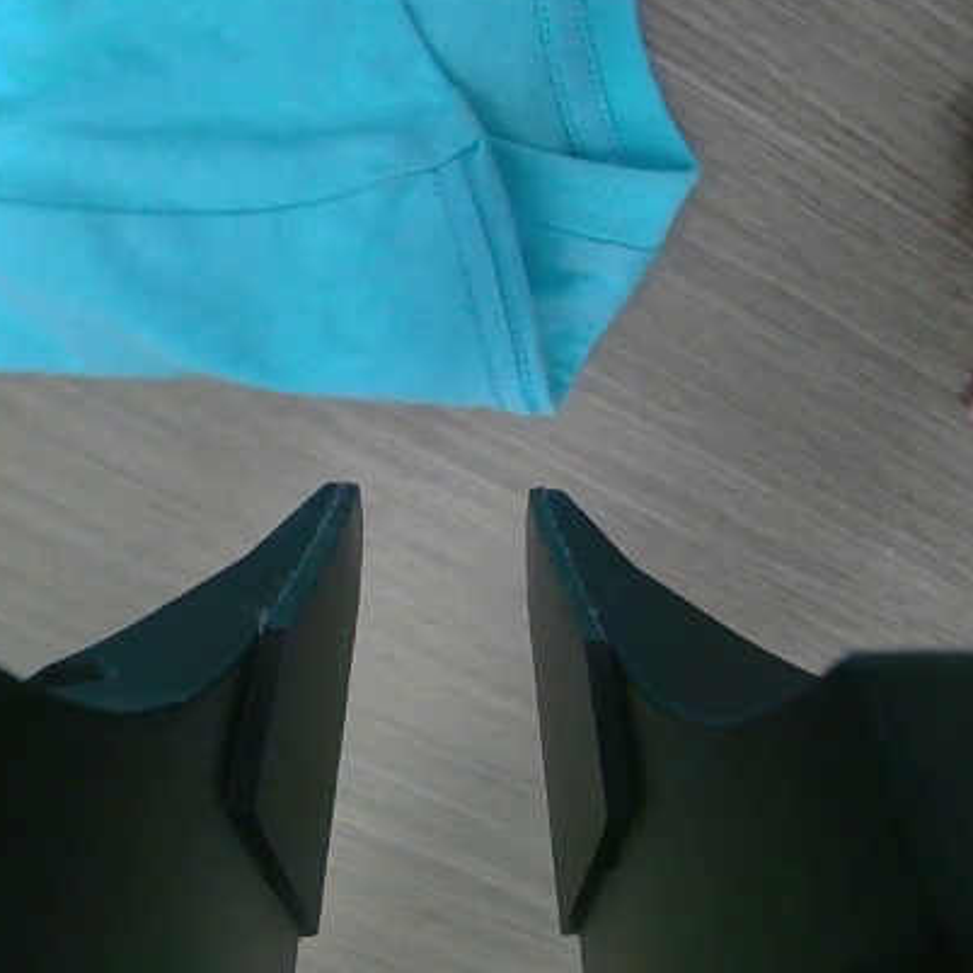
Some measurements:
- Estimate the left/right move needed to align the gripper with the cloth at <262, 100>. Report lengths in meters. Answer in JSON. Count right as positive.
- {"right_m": -0.040}
